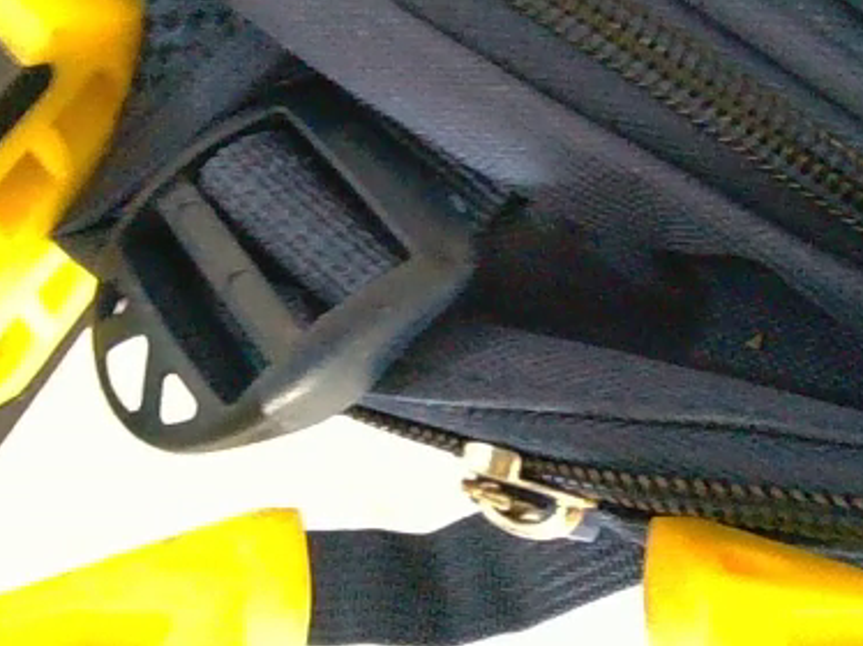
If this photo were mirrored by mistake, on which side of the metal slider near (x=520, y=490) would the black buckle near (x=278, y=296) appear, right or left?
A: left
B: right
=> B: right
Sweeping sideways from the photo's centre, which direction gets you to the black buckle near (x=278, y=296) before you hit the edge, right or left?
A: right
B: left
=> B: left
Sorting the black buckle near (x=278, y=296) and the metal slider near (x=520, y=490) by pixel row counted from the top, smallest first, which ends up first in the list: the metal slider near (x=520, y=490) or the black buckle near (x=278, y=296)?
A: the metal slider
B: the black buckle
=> B: the black buckle
